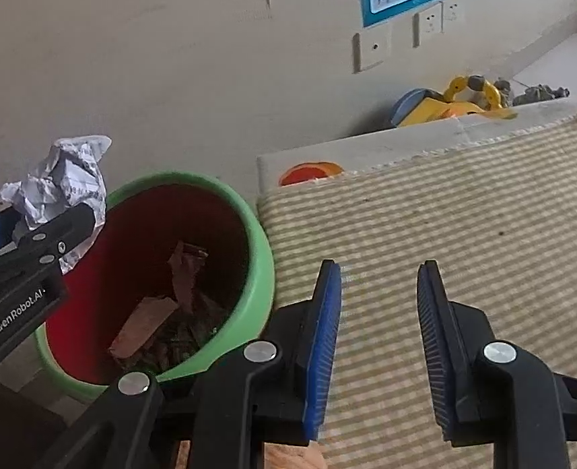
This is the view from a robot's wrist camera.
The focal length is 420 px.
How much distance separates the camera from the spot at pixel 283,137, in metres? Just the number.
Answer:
0.780
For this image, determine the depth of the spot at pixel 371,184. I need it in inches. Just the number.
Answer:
15.6
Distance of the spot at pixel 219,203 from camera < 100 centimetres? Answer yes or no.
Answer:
Yes.
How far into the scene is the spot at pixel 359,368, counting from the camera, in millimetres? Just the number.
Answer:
292
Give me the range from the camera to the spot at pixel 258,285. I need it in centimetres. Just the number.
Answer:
32.0
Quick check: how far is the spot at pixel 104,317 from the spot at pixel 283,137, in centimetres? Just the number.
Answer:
48.6
